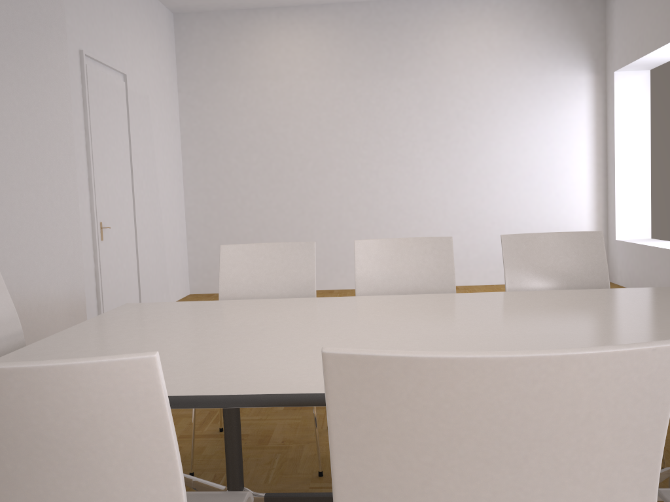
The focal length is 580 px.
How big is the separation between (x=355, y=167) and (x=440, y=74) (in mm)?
1506

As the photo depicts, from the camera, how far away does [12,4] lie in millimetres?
3654

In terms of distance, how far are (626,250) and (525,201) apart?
1.24 m

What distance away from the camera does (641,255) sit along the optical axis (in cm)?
613

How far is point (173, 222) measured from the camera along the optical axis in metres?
6.90

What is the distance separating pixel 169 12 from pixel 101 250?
137 inches

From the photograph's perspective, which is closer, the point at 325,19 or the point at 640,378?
the point at 640,378

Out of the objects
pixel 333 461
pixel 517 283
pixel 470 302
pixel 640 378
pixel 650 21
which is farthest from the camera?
pixel 650 21

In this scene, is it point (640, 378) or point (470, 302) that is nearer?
point (640, 378)

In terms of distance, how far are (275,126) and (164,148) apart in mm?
1362

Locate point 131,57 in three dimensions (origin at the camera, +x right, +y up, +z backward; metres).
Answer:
(-2.05, 1.83, -5.86)

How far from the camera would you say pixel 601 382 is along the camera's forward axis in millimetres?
750

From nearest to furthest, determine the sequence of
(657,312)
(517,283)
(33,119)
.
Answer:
(657,312) → (517,283) → (33,119)

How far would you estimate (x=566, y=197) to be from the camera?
7.00 m

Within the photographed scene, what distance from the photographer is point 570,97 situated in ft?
22.7

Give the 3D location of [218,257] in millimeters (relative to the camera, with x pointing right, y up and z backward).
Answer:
(-1478, -232, -7341)

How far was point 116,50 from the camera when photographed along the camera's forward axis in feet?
18.1

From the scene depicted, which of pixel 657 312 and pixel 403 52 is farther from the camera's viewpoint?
pixel 403 52

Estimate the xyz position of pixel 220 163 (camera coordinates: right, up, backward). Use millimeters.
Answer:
(-1428, 948, -7253)

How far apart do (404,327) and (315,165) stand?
552 cm

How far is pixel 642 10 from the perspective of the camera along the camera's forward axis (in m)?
5.91

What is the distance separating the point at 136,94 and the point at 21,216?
8.68 feet

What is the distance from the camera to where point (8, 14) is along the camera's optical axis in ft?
11.8
